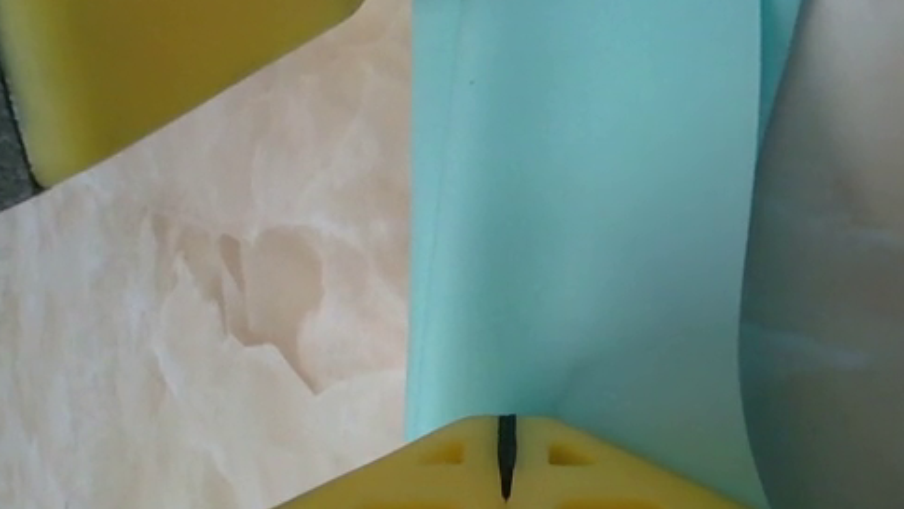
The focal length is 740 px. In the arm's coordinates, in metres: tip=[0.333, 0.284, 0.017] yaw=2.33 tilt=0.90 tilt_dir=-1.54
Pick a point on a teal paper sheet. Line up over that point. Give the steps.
Teal paper sheet: at (602, 53)
Spot straight below the gripper: (543, 448)
Offset right in the picture: about 0.015 m
Offset up in the picture: about 0.051 m
Picture right, in the arm's axes = (cos(yaw), sin(yaw)) = (cos(2.33), sin(2.33)) = (-0.688, 0.725)
Picture up, in the arm's axes = (-sin(yaw), cos(yaw)) = (-0.725, -0.688)
Move = offset right * picture right + offset up * picture up = 0.015 * (-0.688, 0.725) + 0.051 * (-0.725, -0.688) = (-0.047, -0.024) m
New position = tip + move = (0.333, 0.284) + (-0.047, -0.024) = (0.286, 0.260) m
Length of the move = sqrt((-0.047)^2 + (-0.024)^2) = 0.053 m
Lined up to begin with (within 0.02 m)? 0.053 >= 0.02, so no
